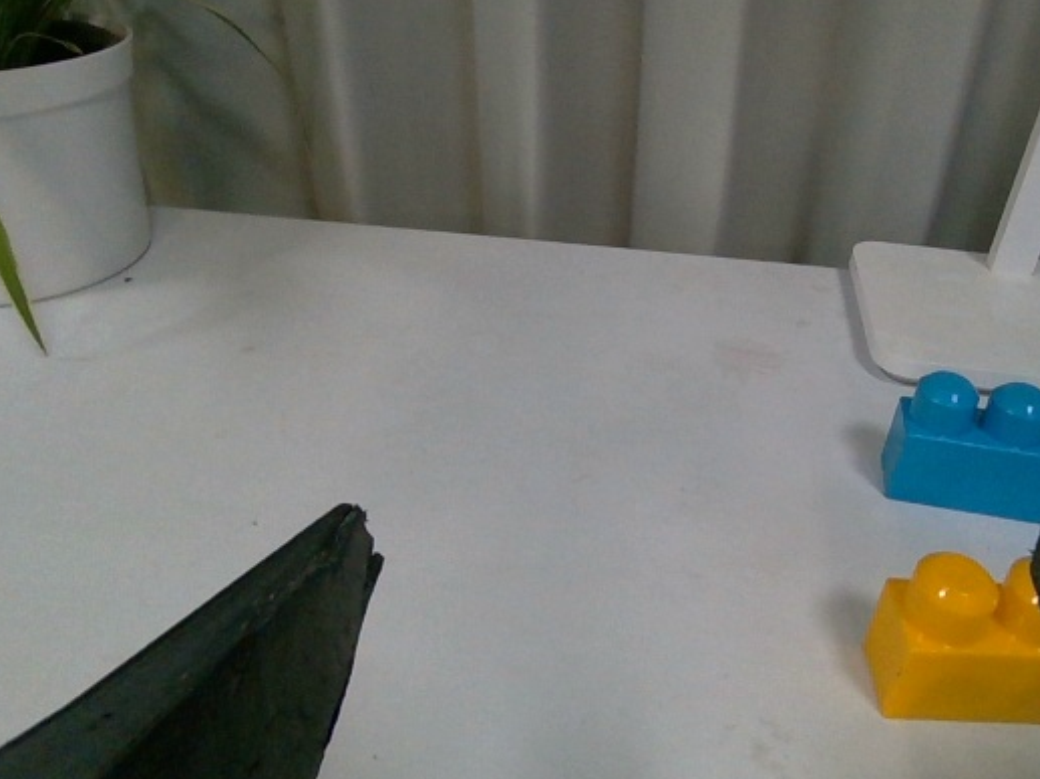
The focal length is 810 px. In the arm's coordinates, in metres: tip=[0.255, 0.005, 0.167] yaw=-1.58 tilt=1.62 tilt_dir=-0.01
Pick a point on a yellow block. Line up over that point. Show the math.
Yellow block: pixel (954, 641)
Spot straight below the gripper: below the picture
Error right in the picture ~ 0.104 m
Error up in the picture ~ 0.115 m
Picture right, in the arm's axes = (cos(yaw), sin(yaw)) = (cos(-1.58), sin(-1.58)) = (-0.009, -1.000)
Picture up, in the arm's axes = (-sin(yaw), cos(yaw)) = (1.000, -0.009)
Move = error right * picture right + error up * picture up = 0.104 * (-0.009, -1.000) + 0.115 * (1.000, -0.009) = (0.114, -0.105) m
New position = tip + move = (0.255, 0.005) + (0.114, -0.105) = (0.369, -0.100) m
Length of the move = sqrt(0.114**2 + (-0.105)**2) = 0.155 m
Lined up before moving (within 0.02 m)? 0.155 >= 0.02, so no
